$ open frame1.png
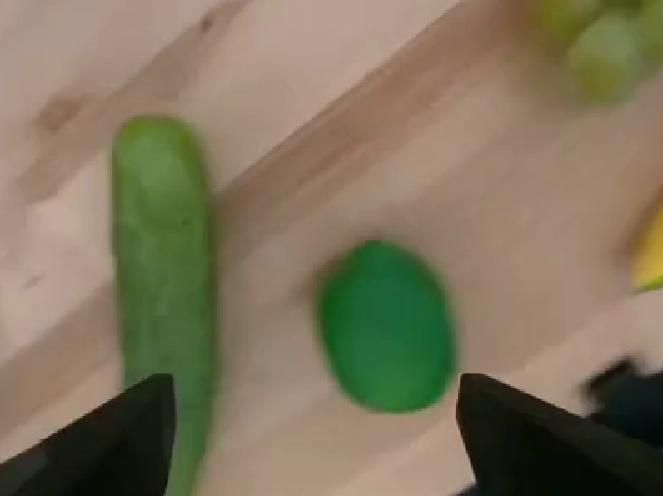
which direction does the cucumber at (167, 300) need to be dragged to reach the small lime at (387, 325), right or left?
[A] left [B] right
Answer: B
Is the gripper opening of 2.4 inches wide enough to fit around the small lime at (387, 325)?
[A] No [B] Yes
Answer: B
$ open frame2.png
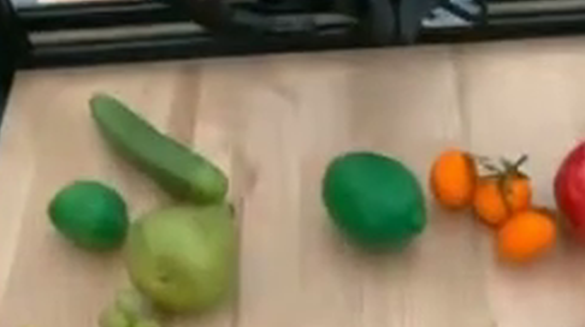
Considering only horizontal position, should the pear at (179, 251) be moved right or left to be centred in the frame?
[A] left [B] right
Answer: B
